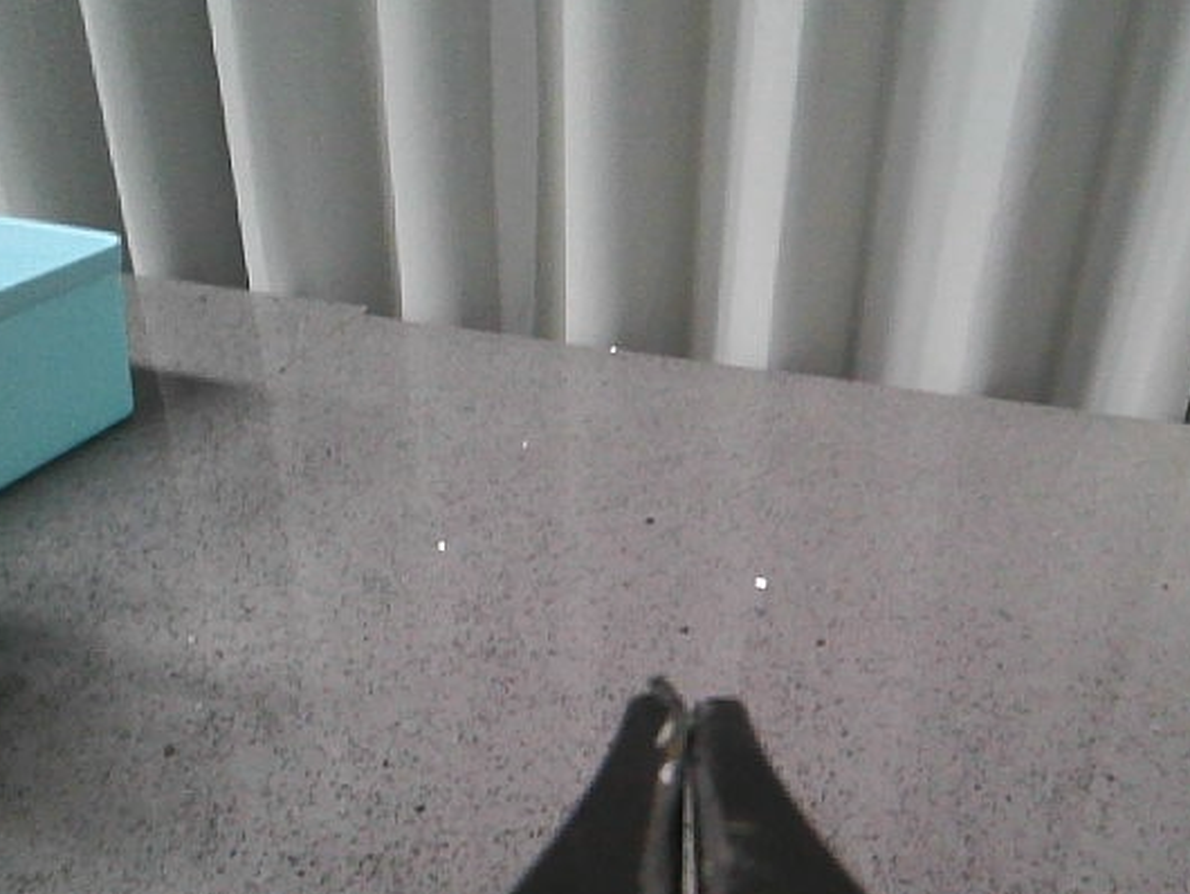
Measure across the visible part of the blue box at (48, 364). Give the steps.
Physical size ~ 13.2 cm
Endpoints: (48, 225), (48, 459)
Size in pixels = 459 - 225 = 234 px
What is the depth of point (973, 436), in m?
0.657
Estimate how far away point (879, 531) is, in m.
0.561
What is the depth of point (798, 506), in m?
0.578
